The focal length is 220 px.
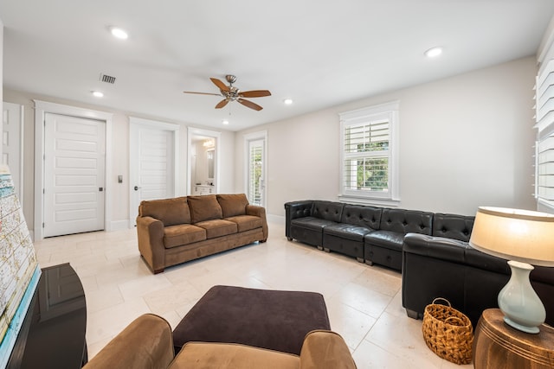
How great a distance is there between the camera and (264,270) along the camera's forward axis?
9.41 ft

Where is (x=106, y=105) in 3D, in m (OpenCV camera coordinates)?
(-3.48, -1.61, 4.49)

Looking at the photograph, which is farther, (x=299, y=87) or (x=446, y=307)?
(x=299, y=87)

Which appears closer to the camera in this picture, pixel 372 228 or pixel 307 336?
pixel 307 336

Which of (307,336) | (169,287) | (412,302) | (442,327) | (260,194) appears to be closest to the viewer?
(307,336)

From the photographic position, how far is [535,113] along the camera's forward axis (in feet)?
8.09

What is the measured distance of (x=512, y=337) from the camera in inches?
44.1

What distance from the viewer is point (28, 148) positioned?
3840 mm

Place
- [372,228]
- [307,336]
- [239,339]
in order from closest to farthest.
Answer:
[307,336] < [239,339] < [372,228]

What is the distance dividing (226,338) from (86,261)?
3105 mm

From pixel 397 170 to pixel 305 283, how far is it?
2.39 m

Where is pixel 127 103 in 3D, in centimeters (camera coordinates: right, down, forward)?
(-291, -158, 428)

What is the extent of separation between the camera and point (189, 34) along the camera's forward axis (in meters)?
2.21

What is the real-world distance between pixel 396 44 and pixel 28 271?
3402 millimetres

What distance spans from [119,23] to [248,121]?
3599 mm

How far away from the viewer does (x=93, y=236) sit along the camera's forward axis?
169 inches

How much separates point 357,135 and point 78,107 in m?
5.37

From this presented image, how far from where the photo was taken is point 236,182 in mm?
6809

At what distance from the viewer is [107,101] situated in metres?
4.21

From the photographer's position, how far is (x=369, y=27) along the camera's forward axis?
210 cm

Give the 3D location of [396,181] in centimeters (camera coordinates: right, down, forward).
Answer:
(195, -6, 361)

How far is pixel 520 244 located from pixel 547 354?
0.50m

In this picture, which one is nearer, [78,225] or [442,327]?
[442,327]
